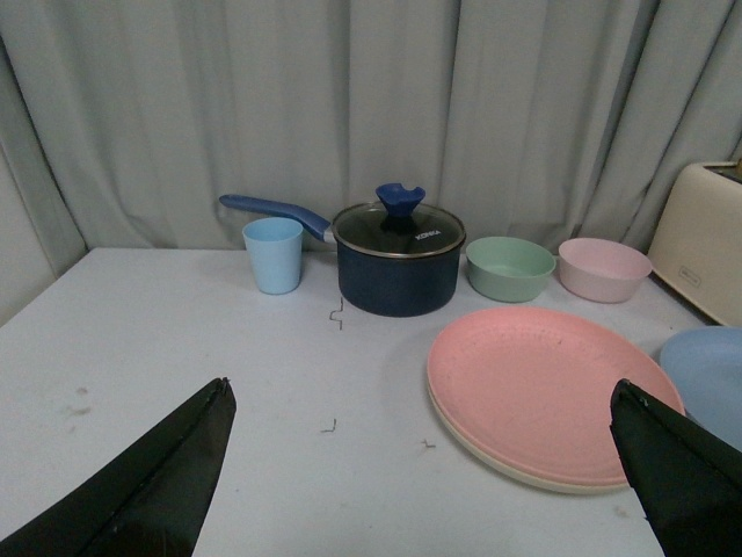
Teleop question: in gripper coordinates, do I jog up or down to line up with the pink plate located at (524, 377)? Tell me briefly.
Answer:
Move down.
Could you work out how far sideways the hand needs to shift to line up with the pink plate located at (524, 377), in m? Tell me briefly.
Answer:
0.148 meters to the right, approximately.
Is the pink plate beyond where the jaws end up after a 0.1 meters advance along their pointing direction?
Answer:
Yep.
